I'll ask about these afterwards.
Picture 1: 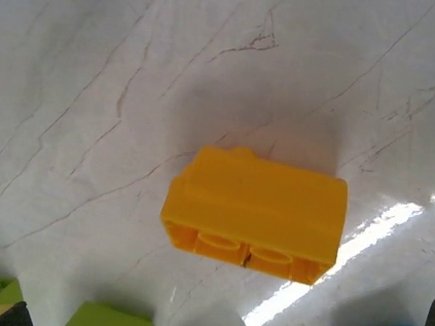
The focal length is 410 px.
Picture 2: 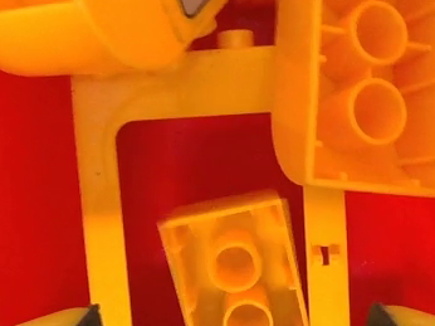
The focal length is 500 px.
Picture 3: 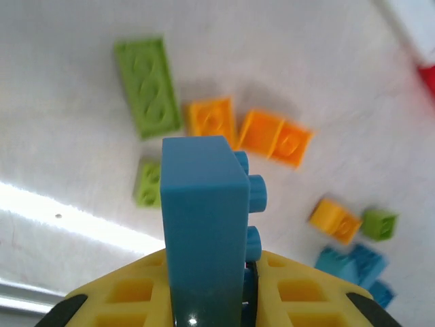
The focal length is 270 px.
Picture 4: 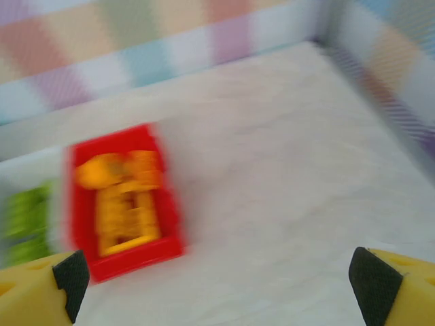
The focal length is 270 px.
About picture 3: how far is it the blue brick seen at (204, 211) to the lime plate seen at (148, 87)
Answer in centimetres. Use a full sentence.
Measured in 3D, the distance from the blue brick seen at (204, 211) to the lime plate seen at (148, 87) is 14.4 cm.

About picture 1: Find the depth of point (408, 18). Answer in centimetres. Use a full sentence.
Measured from the camera, point (408, 18) is 11.2 cm away.

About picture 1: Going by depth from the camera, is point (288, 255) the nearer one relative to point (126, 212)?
Yes.

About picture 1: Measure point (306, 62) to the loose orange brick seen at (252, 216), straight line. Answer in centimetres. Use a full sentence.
In the real scene, point (306, 62) and the loose orange brick seen at (252, 216) are separated by 5.0 cm, point to point.

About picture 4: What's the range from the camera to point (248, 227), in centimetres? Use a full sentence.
The range from the camera to point (248, 227) is 35.4 cm.

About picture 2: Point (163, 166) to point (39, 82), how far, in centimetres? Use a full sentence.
The estimated distance from point (39, 82) to point (163, 166) is 4.4 cm.

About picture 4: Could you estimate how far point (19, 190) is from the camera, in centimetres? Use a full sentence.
The depth of point (19, 190) is 40.5 cm.

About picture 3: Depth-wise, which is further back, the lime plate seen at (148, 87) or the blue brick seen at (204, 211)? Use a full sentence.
For the lime plate seen at (148, 87) versus the blue brick seen at (204, 211), the deeper object is the lime plate.

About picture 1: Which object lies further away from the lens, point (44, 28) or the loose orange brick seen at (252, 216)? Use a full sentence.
Of the two, point (44, 28) and the loose orange brick seen at (252, 216), the farther is point (44, 28).

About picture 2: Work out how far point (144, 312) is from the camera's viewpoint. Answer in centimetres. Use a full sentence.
The camera is separated from point (144, 312) by 13.6 cm.

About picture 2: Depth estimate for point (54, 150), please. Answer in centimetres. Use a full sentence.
The depth of point (54, 150) is 11.3 cm.

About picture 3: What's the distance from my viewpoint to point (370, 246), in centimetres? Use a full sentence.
Relative to the camera, point (370, 246) sits at a depth of 34.3 cm.

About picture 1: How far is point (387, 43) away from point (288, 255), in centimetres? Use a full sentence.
As the crow flies, point (387, 43) to point (288, 255) is 6.6 cm.

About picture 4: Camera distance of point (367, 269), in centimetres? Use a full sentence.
The range from the camera to point (367, 269) is 8.3 cm.

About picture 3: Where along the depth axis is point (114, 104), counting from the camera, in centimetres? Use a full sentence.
The z-distance from the camera to point (114, 104) is 18.2 cm.

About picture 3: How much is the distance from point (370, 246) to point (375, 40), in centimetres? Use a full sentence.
Measured in 3D, the distance from point (370, 246) to point (375, 40) is 24.6 cm.

